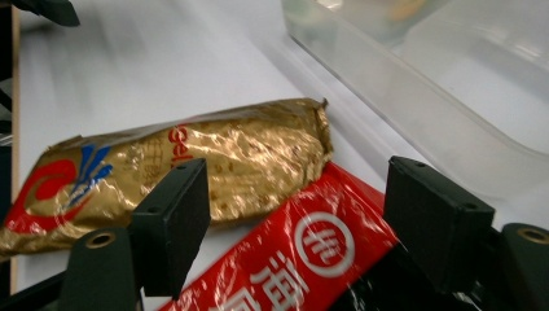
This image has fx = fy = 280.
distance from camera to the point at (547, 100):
18.9 cm.
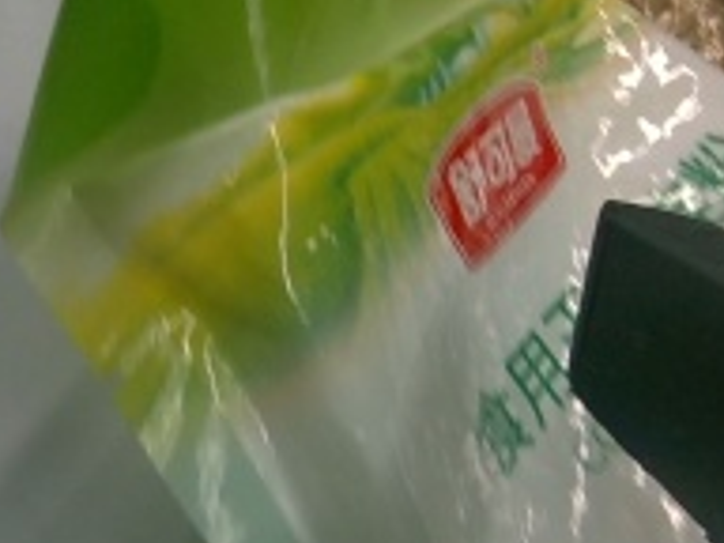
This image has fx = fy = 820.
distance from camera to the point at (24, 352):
12.9 cm.
